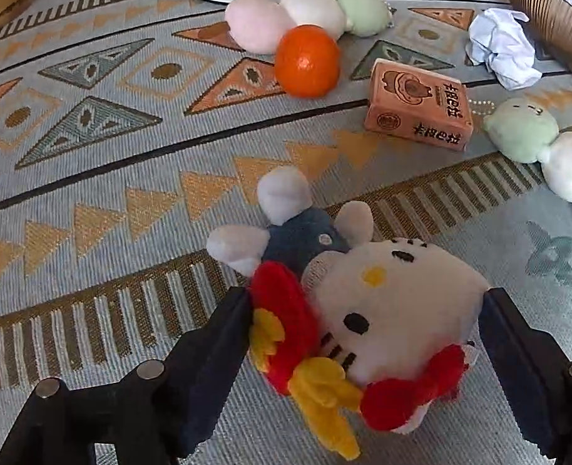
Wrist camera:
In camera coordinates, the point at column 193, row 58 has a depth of 8.6 inches.
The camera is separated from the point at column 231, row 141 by 7.2 inches.
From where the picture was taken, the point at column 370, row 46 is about 9.4 inches away.
